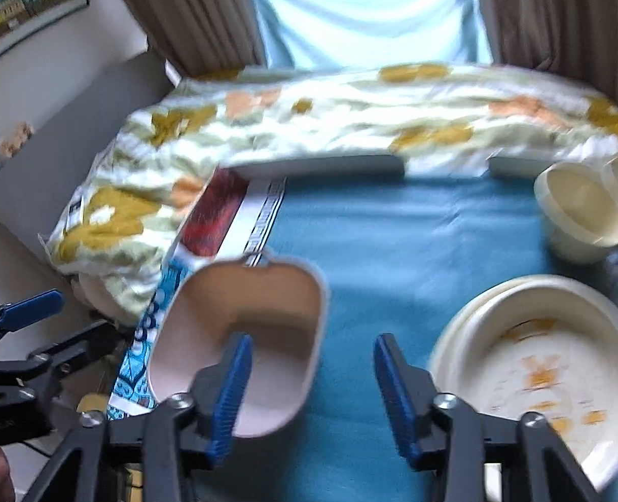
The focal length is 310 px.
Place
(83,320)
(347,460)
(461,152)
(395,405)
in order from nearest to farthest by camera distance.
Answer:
(395,405), (347,460), (461,152), (83,320)

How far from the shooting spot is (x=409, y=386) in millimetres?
82

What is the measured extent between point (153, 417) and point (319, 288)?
178 millimetres

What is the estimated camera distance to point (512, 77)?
0.779 m

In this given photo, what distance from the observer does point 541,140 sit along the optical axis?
0.554 meters

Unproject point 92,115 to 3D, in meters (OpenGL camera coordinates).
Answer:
(-0.878, 0.563, -0.956)

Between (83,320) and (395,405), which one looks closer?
(395,405)

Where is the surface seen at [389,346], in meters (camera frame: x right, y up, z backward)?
(0.028, -0.033, -0.104)

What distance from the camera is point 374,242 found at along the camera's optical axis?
0.322 m

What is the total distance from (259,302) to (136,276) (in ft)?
1.617

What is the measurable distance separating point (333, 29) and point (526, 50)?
2.924 ft

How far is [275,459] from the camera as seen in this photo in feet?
0.702

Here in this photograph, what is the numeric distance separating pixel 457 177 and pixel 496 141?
36.4 cm

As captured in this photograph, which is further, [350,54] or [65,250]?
[350,54]

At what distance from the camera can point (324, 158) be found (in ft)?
1.342

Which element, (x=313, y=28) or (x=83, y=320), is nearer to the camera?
(x=83, y=320)

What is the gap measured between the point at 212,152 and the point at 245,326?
2.518 ft

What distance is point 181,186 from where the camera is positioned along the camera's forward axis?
0.827 metres

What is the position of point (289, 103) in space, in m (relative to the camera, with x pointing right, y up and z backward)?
(-0.065, 0.496, -0.968)

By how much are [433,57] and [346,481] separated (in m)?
1.570

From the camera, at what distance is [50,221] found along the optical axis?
78.7cm

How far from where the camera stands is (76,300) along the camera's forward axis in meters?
0.885

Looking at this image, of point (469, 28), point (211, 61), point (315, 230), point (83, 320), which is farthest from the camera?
point (211, 61)
